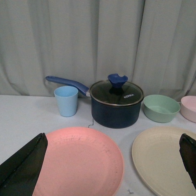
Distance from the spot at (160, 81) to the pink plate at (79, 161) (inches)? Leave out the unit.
15.6
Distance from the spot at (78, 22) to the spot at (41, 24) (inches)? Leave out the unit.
4.6
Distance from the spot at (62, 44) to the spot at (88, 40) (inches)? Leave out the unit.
3.3
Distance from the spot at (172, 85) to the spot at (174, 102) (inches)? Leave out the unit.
3.1
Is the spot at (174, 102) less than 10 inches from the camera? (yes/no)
no
